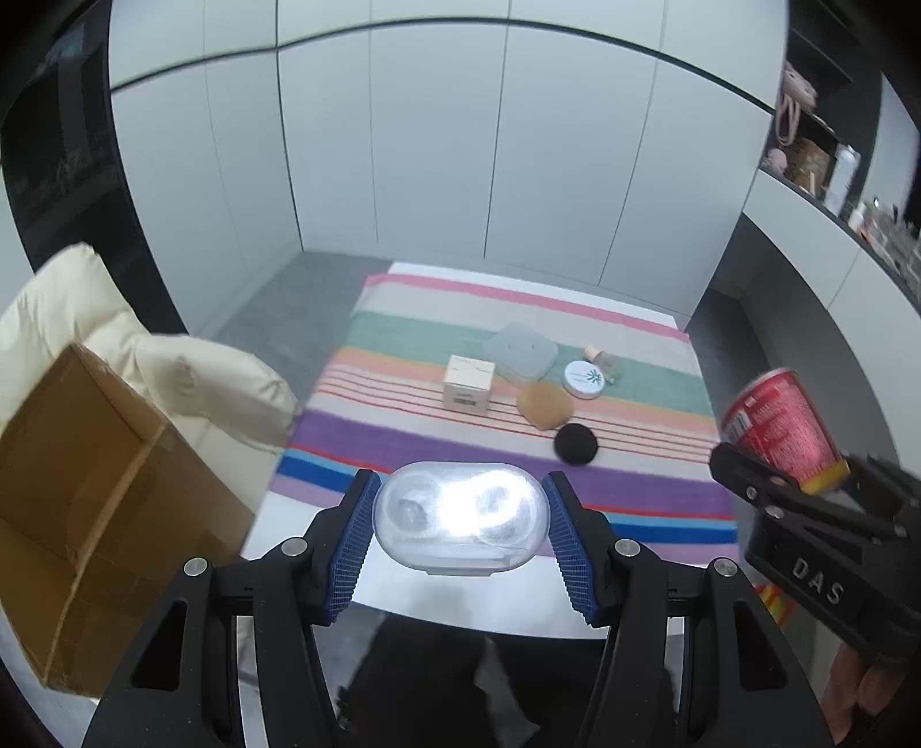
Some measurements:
the small carton at 468,377 breadth - 5.0 cm.
camera-to-container at 442,518 distance - 11.0 cm.
the striped cloth z distance from camera - 40.9 cm.
line length the small carton at 468,377 to the striped cloth at 372,411 - 12.1 cm.
distance from camera to the small carton at 468,377 - 38.4 cm.
